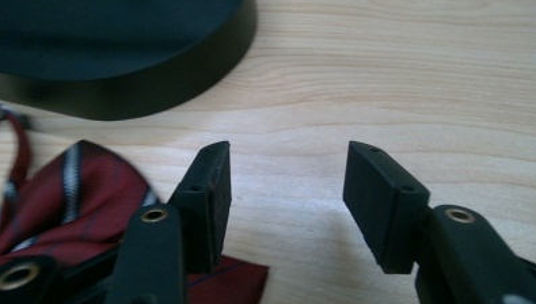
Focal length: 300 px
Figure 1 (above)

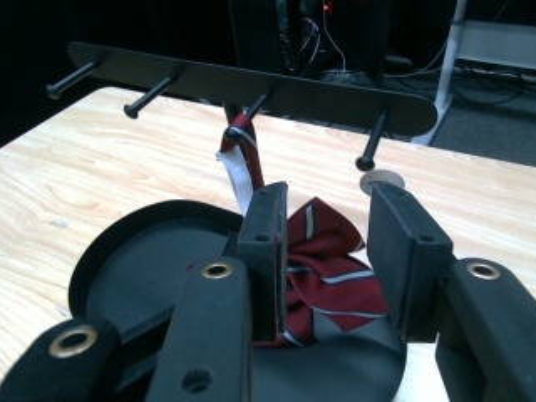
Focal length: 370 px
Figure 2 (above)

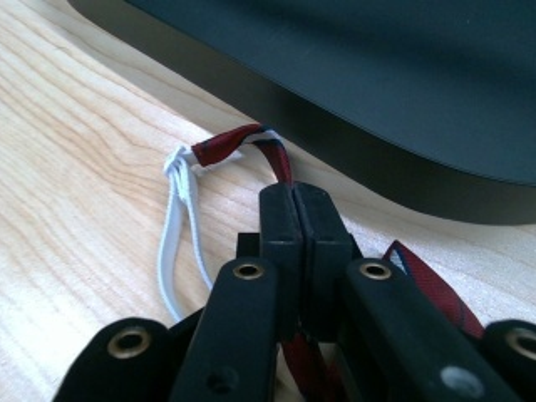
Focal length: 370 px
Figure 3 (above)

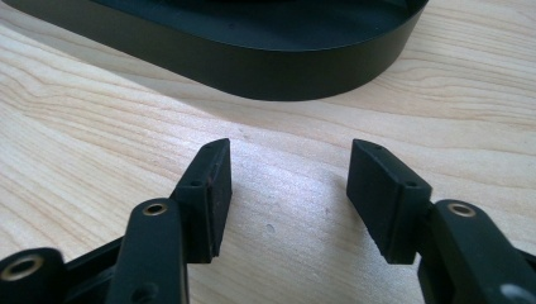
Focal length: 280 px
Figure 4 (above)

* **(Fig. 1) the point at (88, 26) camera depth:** 200 millimeters.
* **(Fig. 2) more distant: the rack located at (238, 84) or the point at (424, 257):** The rack located at (238, 84).
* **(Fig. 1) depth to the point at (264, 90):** 160 millimeters.
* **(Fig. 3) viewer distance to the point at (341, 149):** 119 millimeters.
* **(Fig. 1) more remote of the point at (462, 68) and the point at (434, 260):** The point at (462, 68).
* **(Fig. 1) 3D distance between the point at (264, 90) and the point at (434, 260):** 119 millimeters.
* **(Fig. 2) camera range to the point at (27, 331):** 338 millimeters.
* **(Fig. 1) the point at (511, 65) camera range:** 156 millimeters.
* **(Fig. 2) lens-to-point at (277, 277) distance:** 77 millimeters.
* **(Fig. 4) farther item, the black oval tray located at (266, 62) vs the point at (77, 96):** The point at (77, 96).
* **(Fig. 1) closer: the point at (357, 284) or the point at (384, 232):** The point at (384, 232).
